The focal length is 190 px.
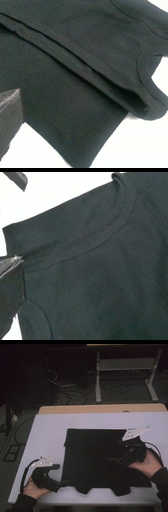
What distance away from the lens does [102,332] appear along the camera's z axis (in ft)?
0.634

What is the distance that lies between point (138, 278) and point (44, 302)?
10.7 cm

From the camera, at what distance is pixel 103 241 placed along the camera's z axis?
250mm

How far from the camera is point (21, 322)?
0.216 meters

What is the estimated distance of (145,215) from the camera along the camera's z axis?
265mm

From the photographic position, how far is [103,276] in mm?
225

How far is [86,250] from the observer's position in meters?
0.248

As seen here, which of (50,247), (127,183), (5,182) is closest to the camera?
(50,247)

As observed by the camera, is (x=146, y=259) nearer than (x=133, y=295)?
No

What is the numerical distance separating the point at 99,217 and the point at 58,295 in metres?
0.126

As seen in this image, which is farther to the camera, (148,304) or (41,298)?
(41,298)

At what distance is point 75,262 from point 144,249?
8.7cm

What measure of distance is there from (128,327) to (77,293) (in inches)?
2.58

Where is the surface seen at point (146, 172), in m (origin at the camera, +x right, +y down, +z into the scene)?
(0.106, -0.143, 0.318)

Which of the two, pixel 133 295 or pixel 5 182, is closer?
pixel 133 295

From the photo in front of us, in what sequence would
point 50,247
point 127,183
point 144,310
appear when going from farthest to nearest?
point 127,183
point 50,247
point 144,310

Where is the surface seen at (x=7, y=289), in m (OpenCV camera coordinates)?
(-0.029, 0.013, 0.078)

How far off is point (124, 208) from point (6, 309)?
0.240 meters

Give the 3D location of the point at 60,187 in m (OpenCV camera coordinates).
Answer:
(-0.040, -0.119, 0.338)

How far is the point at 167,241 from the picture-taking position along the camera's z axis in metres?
0.237

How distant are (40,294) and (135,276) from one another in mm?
109

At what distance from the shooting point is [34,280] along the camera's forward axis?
9.31 inches

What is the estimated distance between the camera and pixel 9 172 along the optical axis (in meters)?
0.273
